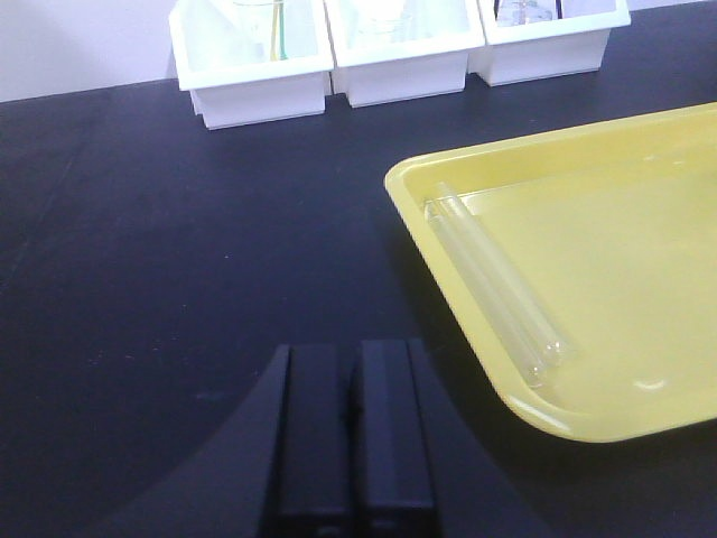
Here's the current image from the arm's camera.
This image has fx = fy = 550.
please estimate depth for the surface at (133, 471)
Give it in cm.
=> 27.0 cm.
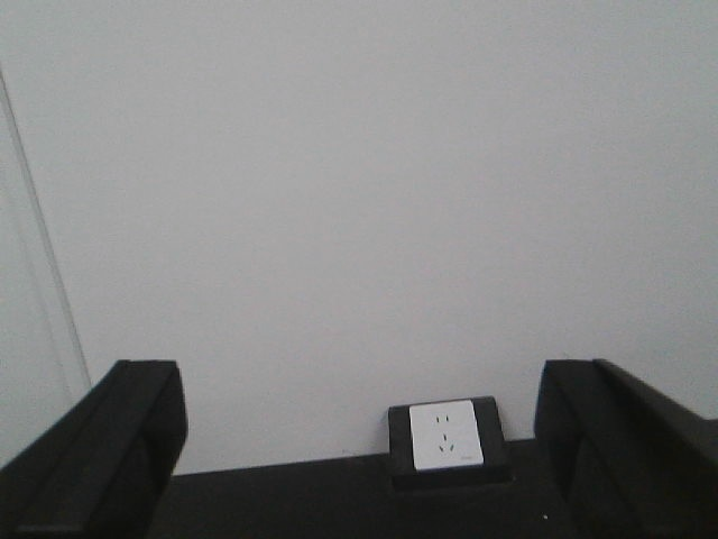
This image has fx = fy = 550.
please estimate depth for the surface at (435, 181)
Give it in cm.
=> 71.2 cm.
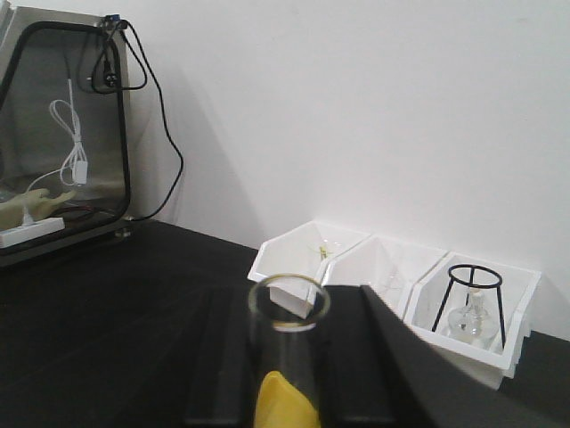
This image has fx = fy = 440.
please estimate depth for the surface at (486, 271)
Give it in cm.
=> 75.3 cm.
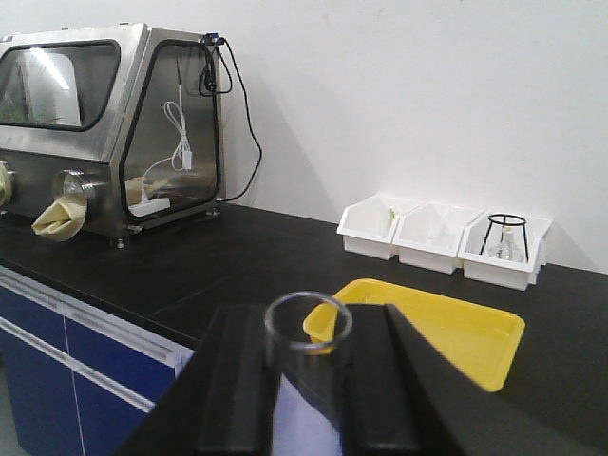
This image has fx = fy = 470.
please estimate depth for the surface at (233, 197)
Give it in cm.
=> 174.9 cm.
